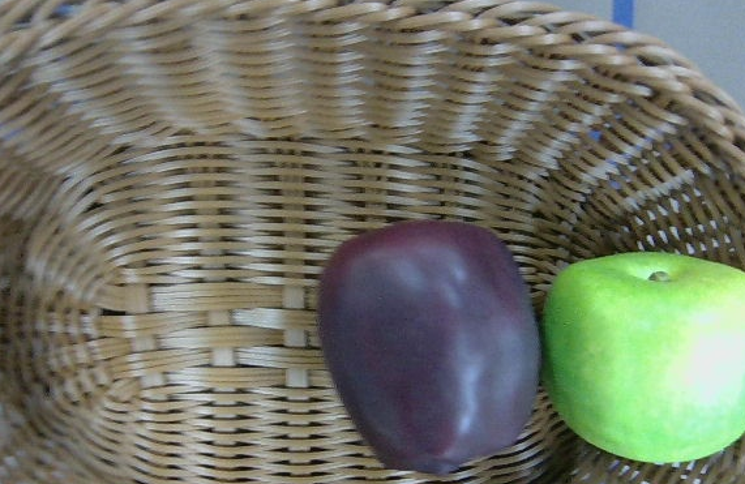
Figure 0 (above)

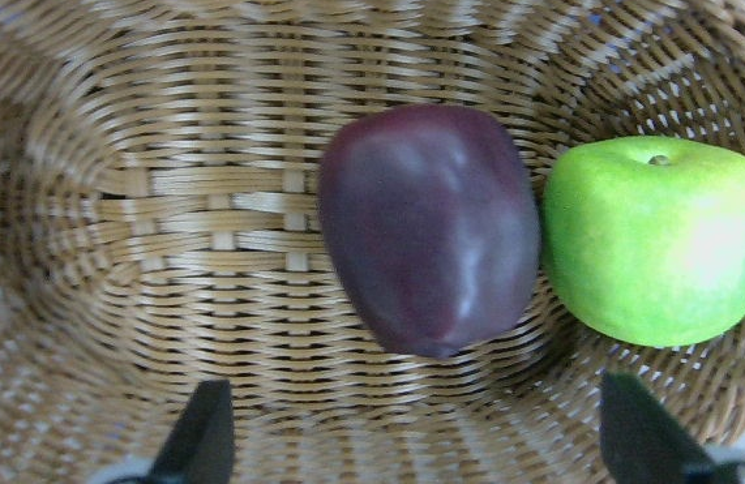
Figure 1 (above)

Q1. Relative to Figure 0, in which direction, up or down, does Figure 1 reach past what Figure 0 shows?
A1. down

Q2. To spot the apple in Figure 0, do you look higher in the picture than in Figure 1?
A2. no

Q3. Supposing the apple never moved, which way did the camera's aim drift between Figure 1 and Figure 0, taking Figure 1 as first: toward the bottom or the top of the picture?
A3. the top

